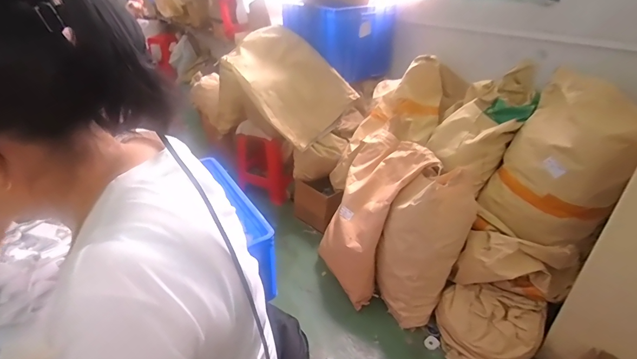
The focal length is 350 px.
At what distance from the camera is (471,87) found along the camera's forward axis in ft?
4.650

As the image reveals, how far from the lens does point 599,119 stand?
1.013m

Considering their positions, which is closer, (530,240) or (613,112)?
(613,112)

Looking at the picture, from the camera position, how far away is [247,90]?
5.475 feet

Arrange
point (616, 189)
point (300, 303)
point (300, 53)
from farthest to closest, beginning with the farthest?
point (300, 53), point (300, 303), point (616, 189)

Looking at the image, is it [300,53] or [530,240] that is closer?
[530,240]

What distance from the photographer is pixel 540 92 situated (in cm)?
126.5

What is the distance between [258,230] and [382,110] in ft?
3.290

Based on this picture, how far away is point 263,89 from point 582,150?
4.160 feet

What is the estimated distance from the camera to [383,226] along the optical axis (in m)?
1.384

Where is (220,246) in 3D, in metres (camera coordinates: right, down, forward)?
(-0.110, 0.074, 0.380)

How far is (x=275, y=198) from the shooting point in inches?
79.00

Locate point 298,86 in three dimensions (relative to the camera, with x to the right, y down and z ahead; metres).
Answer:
(-0.105, -0.468, 1.772)

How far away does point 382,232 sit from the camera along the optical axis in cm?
139.0

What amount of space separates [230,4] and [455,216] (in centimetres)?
229.0

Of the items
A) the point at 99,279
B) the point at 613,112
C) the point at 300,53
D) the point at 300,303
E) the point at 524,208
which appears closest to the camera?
the point at 99,279

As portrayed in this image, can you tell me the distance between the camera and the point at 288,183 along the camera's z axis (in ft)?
6.556

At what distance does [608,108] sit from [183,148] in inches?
43.66

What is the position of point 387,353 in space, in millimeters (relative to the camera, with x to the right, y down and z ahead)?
(254, 643, 1271)

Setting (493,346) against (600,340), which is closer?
(600,340)

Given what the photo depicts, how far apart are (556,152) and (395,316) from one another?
0.810 m

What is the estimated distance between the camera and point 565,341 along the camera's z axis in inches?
43.80

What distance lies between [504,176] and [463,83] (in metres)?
0.535
